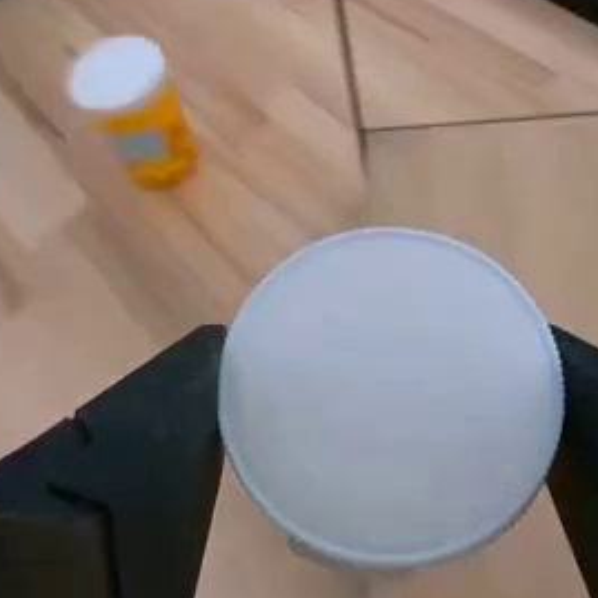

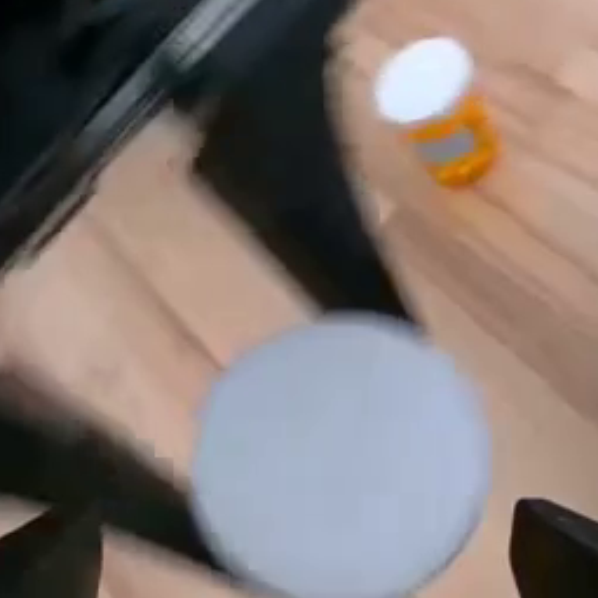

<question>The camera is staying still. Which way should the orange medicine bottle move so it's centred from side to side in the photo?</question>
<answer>Left</answer>
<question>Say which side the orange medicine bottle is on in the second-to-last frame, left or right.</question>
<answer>Left</answer>
